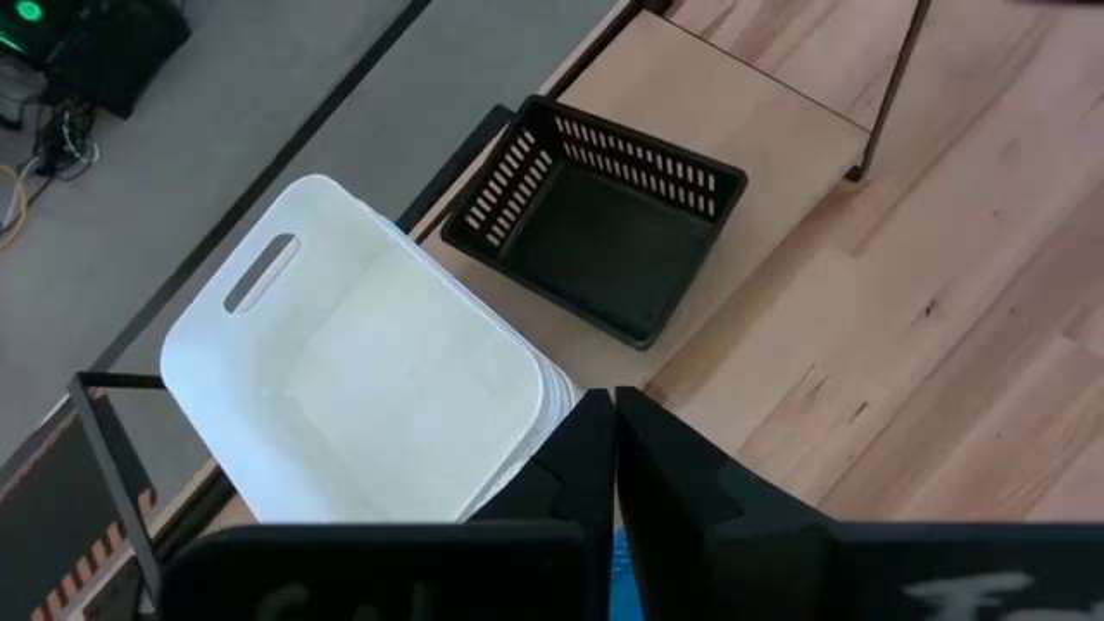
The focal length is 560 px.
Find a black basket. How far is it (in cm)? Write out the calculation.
Position in the image: (592, 207)
Edge pixels: (494, 151), (699, 265)
Size in pixels = sqrt((699 - 494)^2 + (265 - 151)^2) = 235 px
True size: about 15.3 cm
Depth = focal length * true size / size in pixels = 560 * 15.3 / 235 = 36.5 cm
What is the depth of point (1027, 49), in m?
0.368
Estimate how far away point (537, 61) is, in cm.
160.4
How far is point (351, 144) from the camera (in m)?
1.759
